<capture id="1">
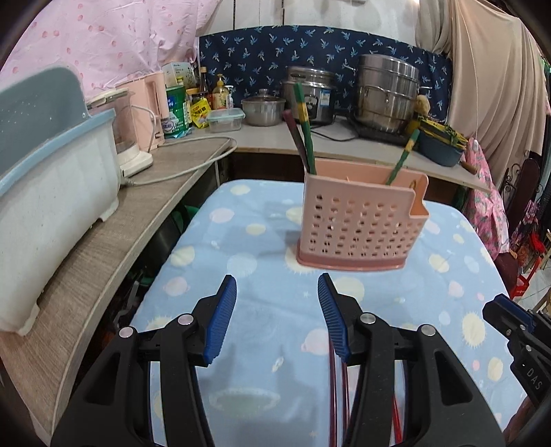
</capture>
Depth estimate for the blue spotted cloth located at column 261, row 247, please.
About 34.1 cm from the camera.
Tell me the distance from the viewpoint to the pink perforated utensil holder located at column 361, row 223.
Its depth is about 25.4 cm.
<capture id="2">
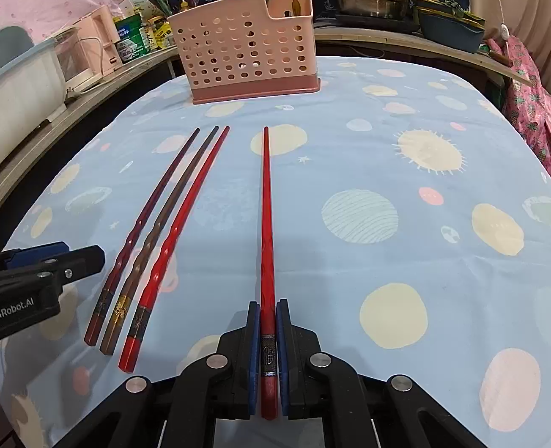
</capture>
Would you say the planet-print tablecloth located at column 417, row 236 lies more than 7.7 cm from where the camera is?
Yep
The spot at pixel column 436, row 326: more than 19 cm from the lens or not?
Nope
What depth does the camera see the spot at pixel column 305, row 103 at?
Looks like 28.1 cm.
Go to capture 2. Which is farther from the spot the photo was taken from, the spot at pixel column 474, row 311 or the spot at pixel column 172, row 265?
The spot at pixel column 172, row 265 is more distant.
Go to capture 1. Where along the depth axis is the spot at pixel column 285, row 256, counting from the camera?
Close to 32.7 cm.
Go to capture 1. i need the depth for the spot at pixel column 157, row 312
Estimated at 23.9 cm.
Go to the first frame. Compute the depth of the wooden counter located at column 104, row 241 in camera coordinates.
About 24.9 cm.
